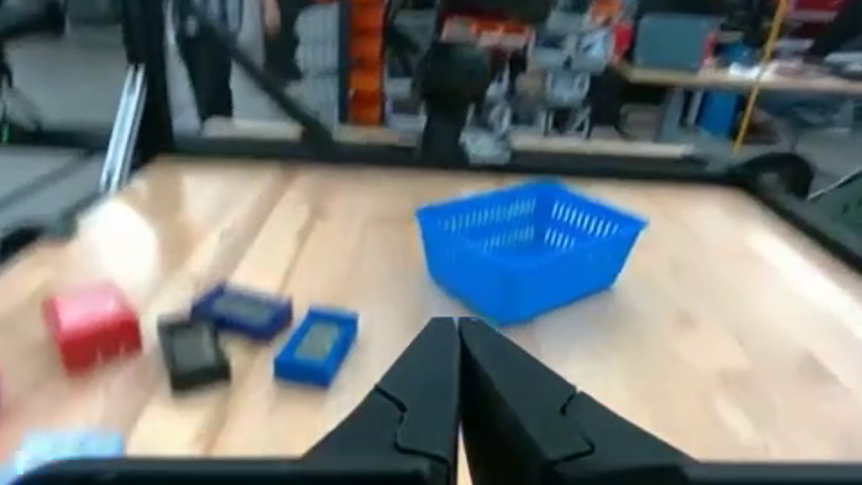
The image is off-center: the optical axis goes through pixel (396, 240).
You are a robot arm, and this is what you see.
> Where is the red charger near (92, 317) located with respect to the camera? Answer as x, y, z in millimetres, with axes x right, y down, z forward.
(-187, 46, 353)
